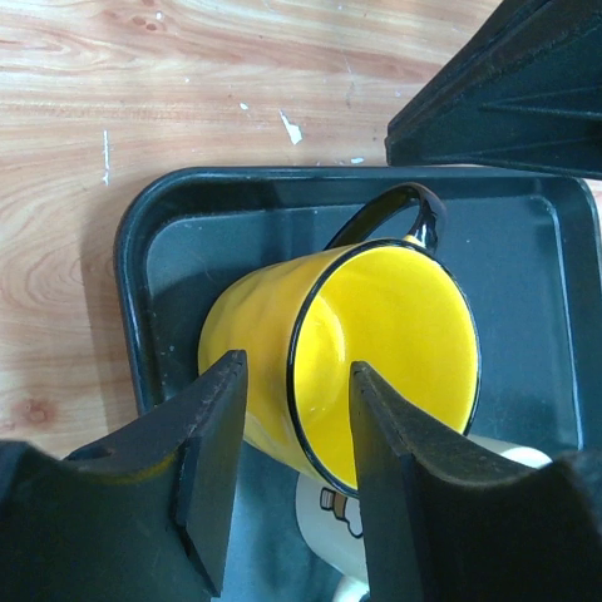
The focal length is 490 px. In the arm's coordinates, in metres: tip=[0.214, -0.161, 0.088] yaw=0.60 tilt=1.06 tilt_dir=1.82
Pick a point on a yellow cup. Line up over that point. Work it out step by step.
Yellow cup: pixel (379, 340)
Where the gripper would land: (296, 366)
Offset right in the image ≈ 0.071 m
Offset up in the image ≈ 0.011 m
Image right, in the arm's axes = (cos(yaw), sin(yaw)) = (cos(0.60), sin(0.60)) = (0.825, 0.565)
Image up, in the arm's axes = (-sin(yaw), cos(yaw)) = (-0.565, 0.825)
Move = offset right * image right + offset up * image up = 0.071 * (0.825, 0.565) + 0.011 * (-0.565, 0.825) = (0.052, 0.049) m
Target = tip + move = (0.214, -0.161) + (0.052, 0.049) = (0.266, -0.112) m
Length of the move = sqrt(0.052^2 + 0.049^2) = 0.071 m
Lined up before moving (within 0.02 m)? 0.071 >= 0.02, so no
